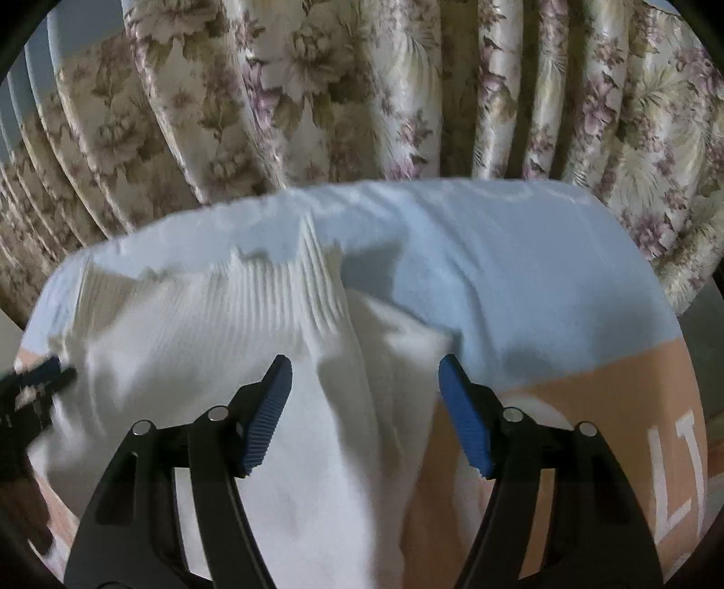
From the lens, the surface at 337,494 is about 5 inches away.
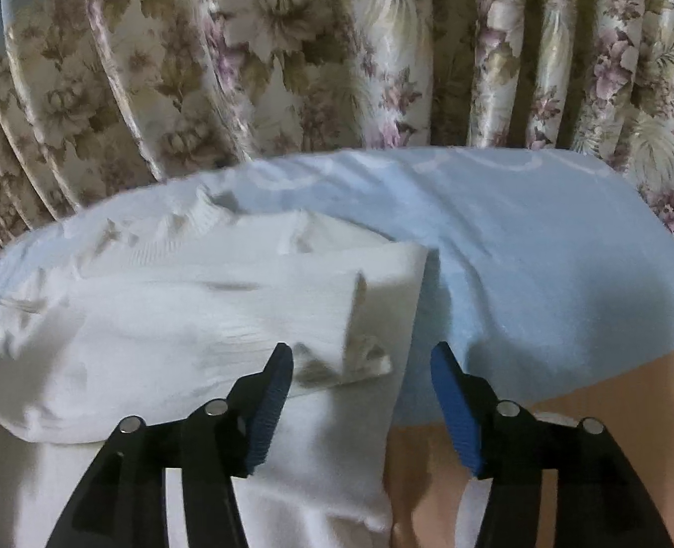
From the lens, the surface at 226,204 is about 10 inches away.
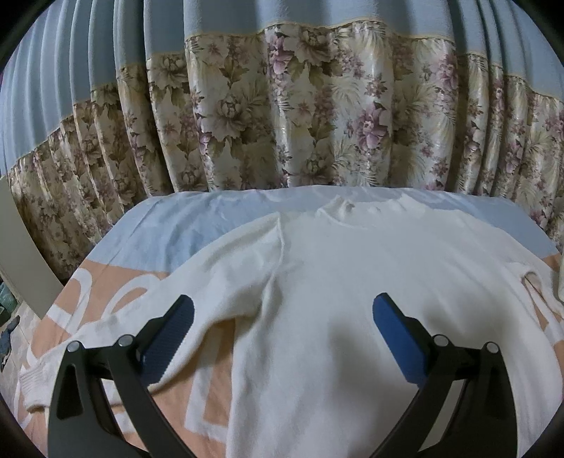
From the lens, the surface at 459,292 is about 7 inches away.
